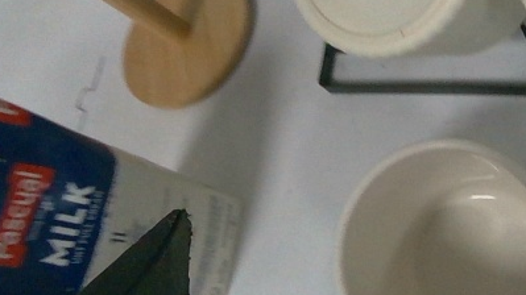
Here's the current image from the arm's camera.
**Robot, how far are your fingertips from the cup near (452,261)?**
198 mm

